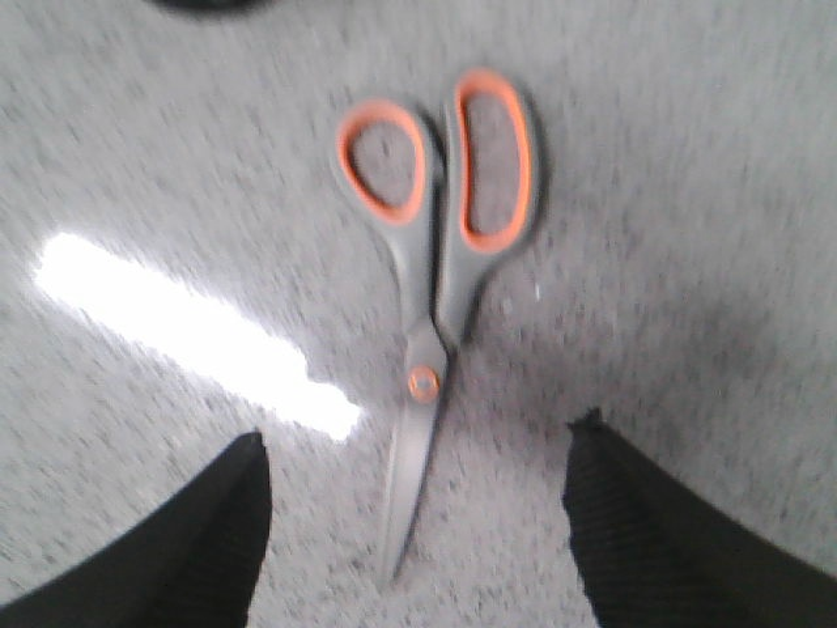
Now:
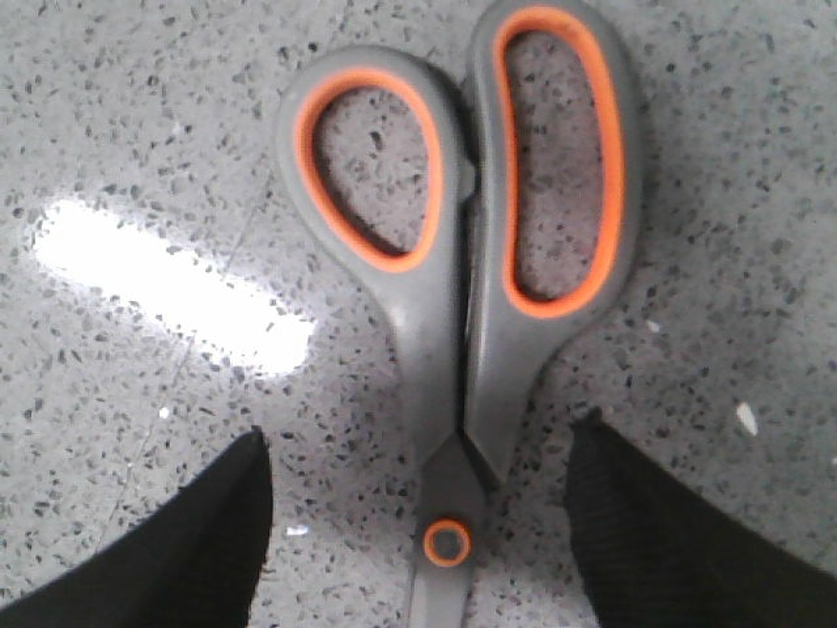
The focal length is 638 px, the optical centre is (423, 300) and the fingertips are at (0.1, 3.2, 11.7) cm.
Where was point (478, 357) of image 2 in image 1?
[443, 275]
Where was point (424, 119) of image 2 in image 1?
[414, 136]
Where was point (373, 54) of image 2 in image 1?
[385, 101]
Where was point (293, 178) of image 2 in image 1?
[336, 167]
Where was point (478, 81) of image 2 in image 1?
[446, 116]
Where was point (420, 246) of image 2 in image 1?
[409, 206]
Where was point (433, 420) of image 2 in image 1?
[416, 309]
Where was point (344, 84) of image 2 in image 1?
[368, 118]
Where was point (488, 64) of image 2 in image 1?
[453, 105]
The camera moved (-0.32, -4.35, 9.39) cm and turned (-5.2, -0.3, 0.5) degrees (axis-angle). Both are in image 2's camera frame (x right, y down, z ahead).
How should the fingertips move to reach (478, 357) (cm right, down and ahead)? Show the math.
Same point in image 1: (443, 275)
Lens distortion: small
Without the rotation = (443, 275) rotated by (5.2, 0.3, -0.5) degrees = (446, 216)
Disparity in y = 216 - 357 = -141 px
Pixels from centre = 216 - 300 = -84 px
Depth = (focal length * move down - pixels from centre * move ahead) / disparity = (638 * (-4.35) - (-84) * 9.39) / (-141) = (-2775.3 - (-788.76)) / (-141) = -1986.54 / (-141) = 14.1 cm
Right of the camera = (x - centre x) * depth / focal length = (478 - 423) * 14.1 / 638 = 1.2 cm
Down from the camera = (y - centre y) * depth / focal length = (357 - 300) * 14.1 / 638 = 1.3 cm
Offset = (right, down, depth) - fingertips = (1.2, 1.3, 14.1) - (0.1, 3.2, 11.7) = (1.1, -1.9, 2.4) cm
Between the fingers? no
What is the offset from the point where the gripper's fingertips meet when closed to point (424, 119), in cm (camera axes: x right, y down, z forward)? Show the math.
Same point in image 1: (414, 136)
Lens distortion: small
Without the rotation = (414, 136) rotated by (5.2, 0.3, -0.5) degrees = (415, 73)
Disparity in y = 73 - 119 = -46 px
Pixels from centre = 73 - 300 = -227 px
Depth = (focal length * move down - pixels from centre * move ahead) / disparity = (638 * (-4.35) - (-227) * 9.39) / (-46) = (-2775.3 - (-2131.53)) / (-46) = -643.77 / (-46) = 14.0 cm
Right of the camera = (x - centre x) * depth / focal length = (424 - 423) * 14.0 / 638 = 0.0 cm
Down from the camera = (y - centre y) * depth / focal length = (119 - 300) * 14.0 / 638 = -4.0 cm
Offset = (right, down, depth) - fingertips = (0.0, -4.0, 14.0) - (0.1, 3.2, 11.7) = (-0.1, -7.2, 2.3) cm
Between the fingers? no
